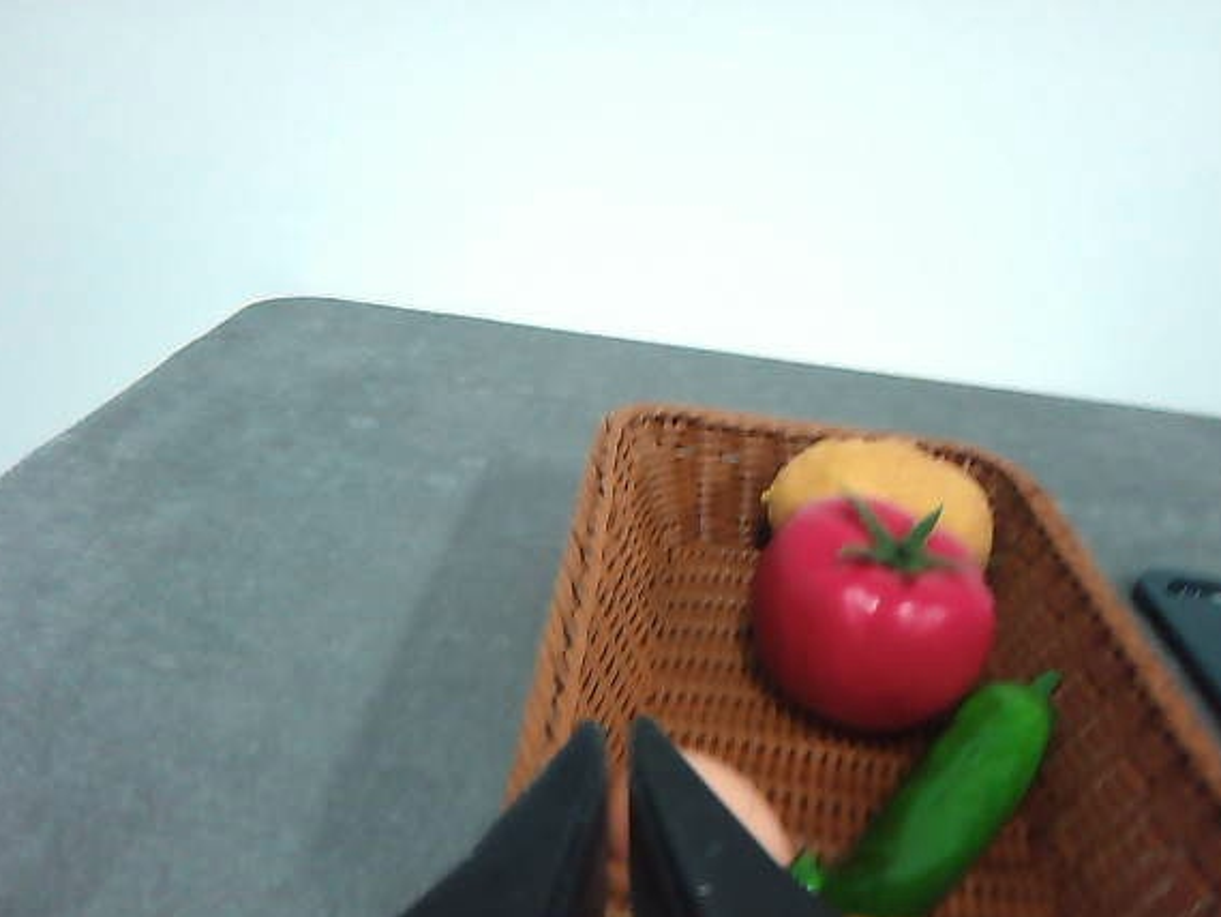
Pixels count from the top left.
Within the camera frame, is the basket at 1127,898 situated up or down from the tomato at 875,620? down
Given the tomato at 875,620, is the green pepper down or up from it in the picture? down
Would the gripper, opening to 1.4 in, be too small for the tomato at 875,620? yes
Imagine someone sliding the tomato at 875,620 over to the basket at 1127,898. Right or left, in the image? right
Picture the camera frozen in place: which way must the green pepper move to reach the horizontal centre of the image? left
